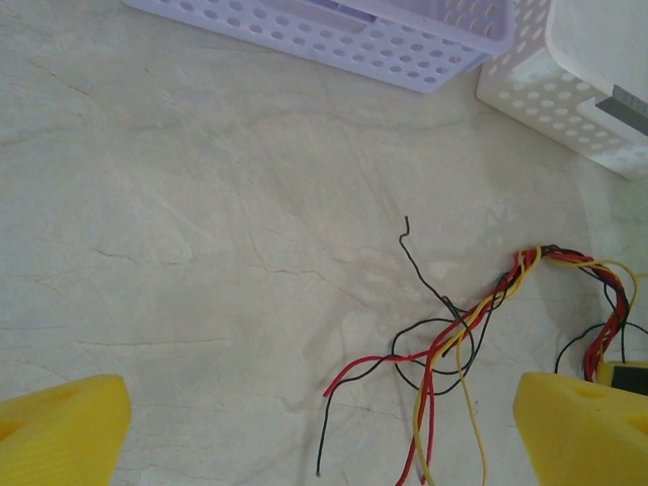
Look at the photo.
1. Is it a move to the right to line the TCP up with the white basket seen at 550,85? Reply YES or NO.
YES
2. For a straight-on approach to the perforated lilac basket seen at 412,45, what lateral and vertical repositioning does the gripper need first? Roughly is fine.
62 mm to the right and 76 mm up, roughly.
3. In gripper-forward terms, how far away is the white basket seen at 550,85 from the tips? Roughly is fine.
The white basket seen at 550,85: 241 mm.
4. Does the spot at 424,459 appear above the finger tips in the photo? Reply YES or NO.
NO.
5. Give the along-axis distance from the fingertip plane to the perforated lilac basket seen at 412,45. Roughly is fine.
222 mm in the pointing direction.
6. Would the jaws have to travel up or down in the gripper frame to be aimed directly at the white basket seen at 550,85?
In the end effector's frame, pointing straight at the white basket seen at 550,85 requires the gripper to move up.
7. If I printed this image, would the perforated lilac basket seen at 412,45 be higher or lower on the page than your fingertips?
In the image, the perforated lilac basket seen at 412,45 appears higher than the fingertips.
